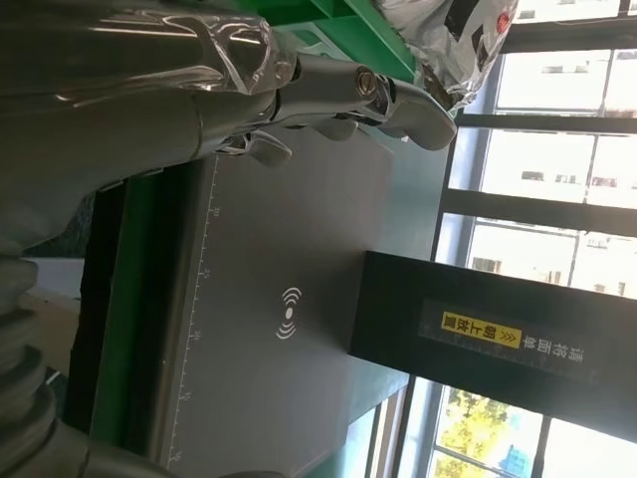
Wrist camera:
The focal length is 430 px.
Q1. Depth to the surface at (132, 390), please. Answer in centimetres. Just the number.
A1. 31.7

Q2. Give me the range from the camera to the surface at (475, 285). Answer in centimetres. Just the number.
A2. 48.8

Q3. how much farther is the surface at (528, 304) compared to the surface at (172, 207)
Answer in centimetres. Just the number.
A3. 15.7

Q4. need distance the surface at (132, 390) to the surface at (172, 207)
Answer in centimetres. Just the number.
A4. 13.7

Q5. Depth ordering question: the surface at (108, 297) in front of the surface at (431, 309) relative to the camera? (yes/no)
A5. yes

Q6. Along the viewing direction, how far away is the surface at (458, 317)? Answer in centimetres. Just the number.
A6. 49.5

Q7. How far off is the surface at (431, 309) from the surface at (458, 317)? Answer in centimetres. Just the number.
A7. 3.3

